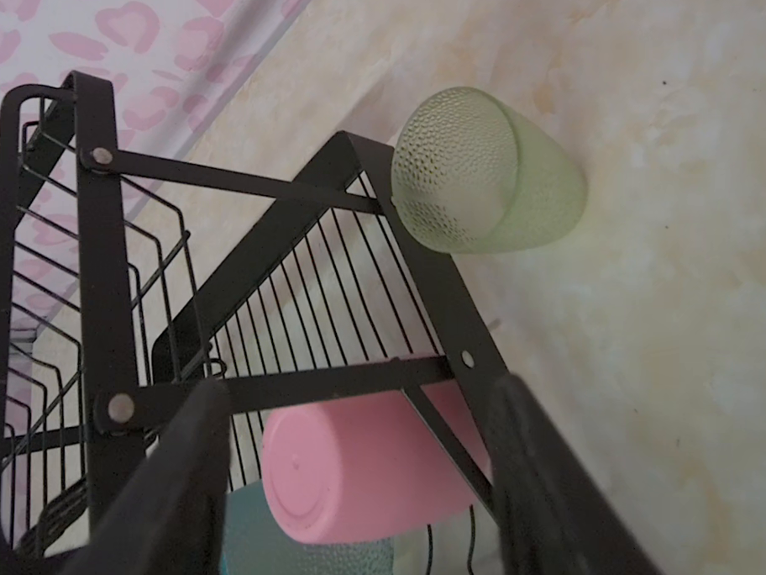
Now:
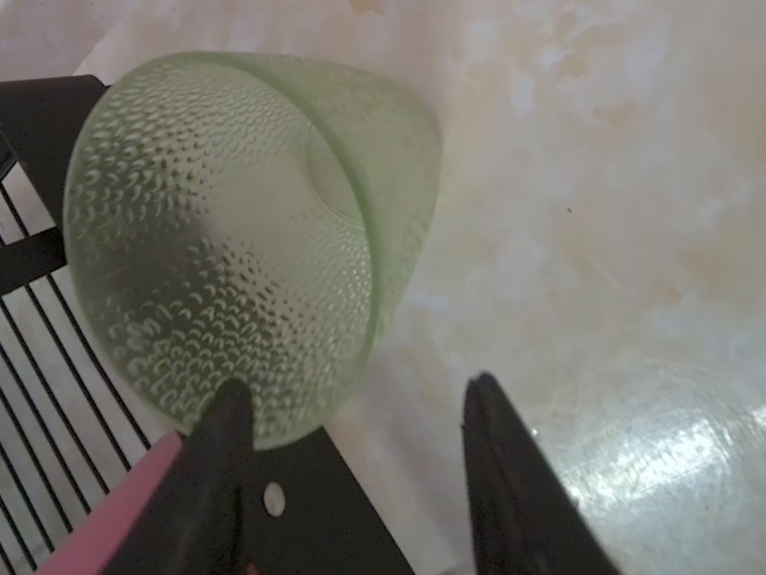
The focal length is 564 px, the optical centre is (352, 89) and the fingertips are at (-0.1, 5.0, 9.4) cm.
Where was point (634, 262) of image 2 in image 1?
[709, 260]
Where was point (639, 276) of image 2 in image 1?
[713, 269]
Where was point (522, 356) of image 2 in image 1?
[638, 327]
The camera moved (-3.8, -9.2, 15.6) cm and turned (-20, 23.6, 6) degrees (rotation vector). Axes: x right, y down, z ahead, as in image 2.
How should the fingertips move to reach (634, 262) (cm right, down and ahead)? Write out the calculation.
Same point in image 1: (709, 260)
Lens distortion: small
Without the rotation = (709, 260) rotated by (20, -23.6, -6) degrees = (435, 26)
Parallax in y = 26 - 262 = -236 px
Pixels from centre = 26 - 89 = -63 px
Depth = (focal length × move down - pixels from centre × move ahead) / parallax = (564 × (-9.2) - (-63) × 15.6) / (-236) = (-5188.8 - (-982.8)) / (-236) = -4206 / (-236) = 17.8 cm
Right of the camera ≈ 8.9 cm
Down from the camera ≈ 5.1 cm
Offset = (right, down, depth) - fingertips = (8.9, 5.1, 17.8) - (-0.1, 5.0, 9.4) = (9.0, 0.1, 8.4) cm
Would the fingertips close on that exact spot? no
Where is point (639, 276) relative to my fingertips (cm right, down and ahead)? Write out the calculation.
Same point in image 1: (713, 269)
Lens distortion: small
Without the rotation = (713, 269) rotated by (20, -23.6, -6) degrees = (438, 33)
Parallax in y = 33 - 276 = -243 px
Pixels from centre = 33 - 89 = -56 px
Depth = (focal length × move down - pixels from centre × move ahead) / parallax = (564 × (-9.2) - (-56) × 15.6) / (-243) = (-5188.8 - (-873.6)) / (-243) = -4315.2 / (-243) = 17.8 cm
Right of the camera ≈ 9.1 cm
Down from the camera ≈ 5.5 cm
Offset = (right, down, depth) - fingertips = (9.1, 5.5, 17.8) - (-0.1, 5.0, 9.4) = (9.2, 0.5, 8.4) cm
Would the fingertips close on that exact spot? no
